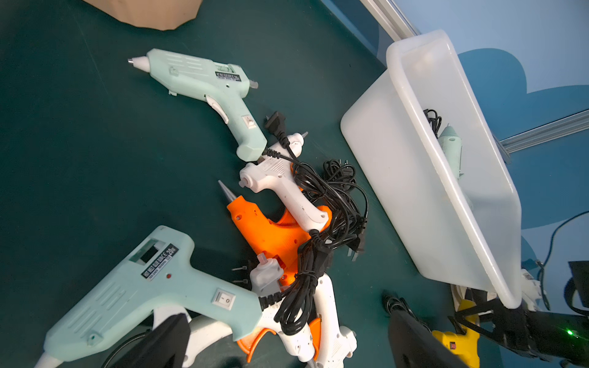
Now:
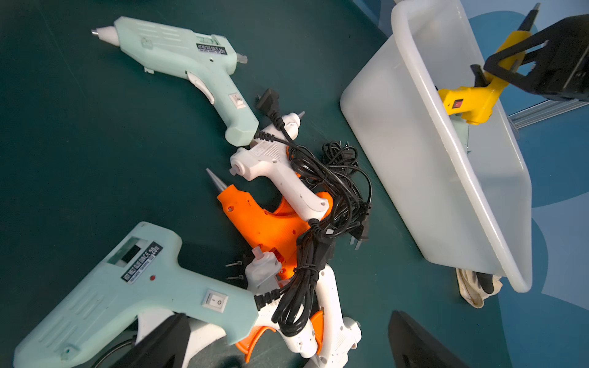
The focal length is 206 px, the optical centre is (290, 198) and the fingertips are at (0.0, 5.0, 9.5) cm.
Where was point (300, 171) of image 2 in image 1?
[303, 186]
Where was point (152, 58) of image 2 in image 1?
[176, 83]
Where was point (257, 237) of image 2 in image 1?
[262, 244]
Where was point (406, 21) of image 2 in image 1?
[399, 59]
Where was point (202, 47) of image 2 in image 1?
[219, 75]
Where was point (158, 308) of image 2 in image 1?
[171, 304]
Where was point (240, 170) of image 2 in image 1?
[249, 183]
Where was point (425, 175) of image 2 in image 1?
[418, 194]
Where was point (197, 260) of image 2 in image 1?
[207, 263]
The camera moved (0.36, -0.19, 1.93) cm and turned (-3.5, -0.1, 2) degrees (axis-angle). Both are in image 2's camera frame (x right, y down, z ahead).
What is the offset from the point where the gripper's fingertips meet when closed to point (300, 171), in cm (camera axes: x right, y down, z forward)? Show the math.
Same point in image 1: (303, 186)
Lens distortion: small
Corrected for the turn = (303, 186) rotated by (3.5, 0.1, -2) degrees = (303, 173)
Disparity in x = 303 - 300 = 3 px, too small to triangulate
Depth ≈ 19.8 cm
Right of the camera ≈ 1.0 cm
Down from the camera ≈ -2.4 cm
From the fingertips = (right, down, depth) - fingertips = (1.0, -2.4, 19.8) - (0.0, 5.0, 9.5) = (1.0, -7.4, 10.3) cm
Between the fingers? no
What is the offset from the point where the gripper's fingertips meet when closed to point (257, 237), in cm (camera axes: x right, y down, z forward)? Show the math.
Same point in image 1: (262, 244)
Lens distortion: small
Corrected for the turn = (262, 244) rotated by (3.5, 0.1, -2) degrees = (264, 232)
Disparity in x = 264 - 257 = 7 px, too small to triangulate
Depth ≈ 18.7 cm
Right of the camera ≈ -3.0 cm
Down from the camera ≈ 3.3 cm
From the fingertips = (right, down, depth) - fingertips = (-3.0, 3.3, 18.7) - (0.0, 5.0, 9.5) = (-3.0, -1.7, 9.2) cm
Between the fingers? no
